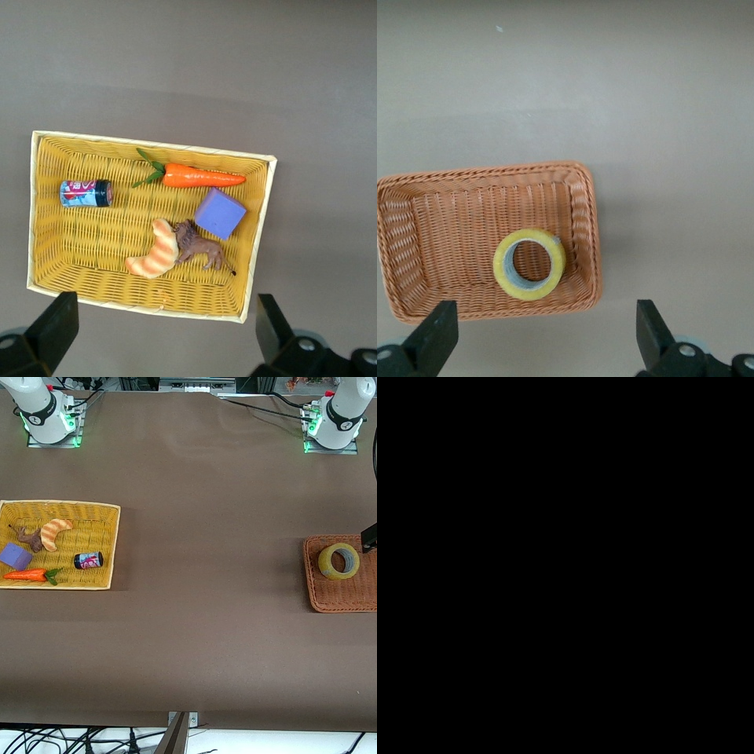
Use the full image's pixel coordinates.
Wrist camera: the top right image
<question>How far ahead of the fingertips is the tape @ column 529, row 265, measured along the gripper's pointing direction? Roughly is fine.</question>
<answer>About 37 cm.</answer>
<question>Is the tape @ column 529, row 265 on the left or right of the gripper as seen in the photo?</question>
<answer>That's left.</answer>
